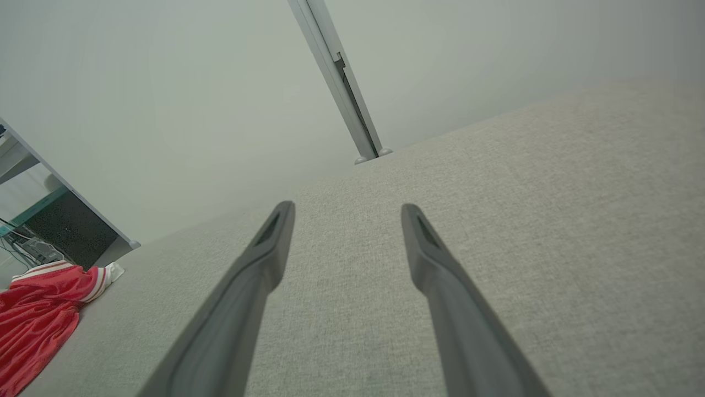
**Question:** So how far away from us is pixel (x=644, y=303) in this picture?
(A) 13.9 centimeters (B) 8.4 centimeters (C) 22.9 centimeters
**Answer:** A

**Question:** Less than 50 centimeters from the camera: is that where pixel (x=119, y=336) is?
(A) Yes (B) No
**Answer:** A

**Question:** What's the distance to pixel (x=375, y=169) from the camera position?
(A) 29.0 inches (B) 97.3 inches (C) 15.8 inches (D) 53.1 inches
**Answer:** C

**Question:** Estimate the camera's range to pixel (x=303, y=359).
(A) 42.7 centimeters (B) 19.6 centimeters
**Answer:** B

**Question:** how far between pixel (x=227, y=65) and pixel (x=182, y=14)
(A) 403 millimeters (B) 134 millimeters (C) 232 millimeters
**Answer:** B

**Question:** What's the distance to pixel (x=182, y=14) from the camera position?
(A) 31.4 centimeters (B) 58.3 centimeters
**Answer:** B

